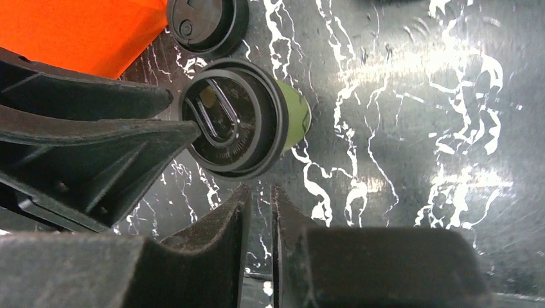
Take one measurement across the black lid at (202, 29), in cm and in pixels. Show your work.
Physical size ≈ 8.1 cm
Opposite edges: (170, 29), (246, 29)
Apparent size = 246 − 170 = 76 px
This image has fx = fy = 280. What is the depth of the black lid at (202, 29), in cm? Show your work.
Depth = focal length × physical size / apparent size = 280 × 8.1 / 76 = 29.8 cm
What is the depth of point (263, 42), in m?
0.298
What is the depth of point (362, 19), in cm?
25.6
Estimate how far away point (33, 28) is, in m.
0.239
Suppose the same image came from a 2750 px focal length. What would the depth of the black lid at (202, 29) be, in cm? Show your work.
Depth = focal length × physical size / apparent size = 2750 × 8.1 / 76 = 293.1 cm
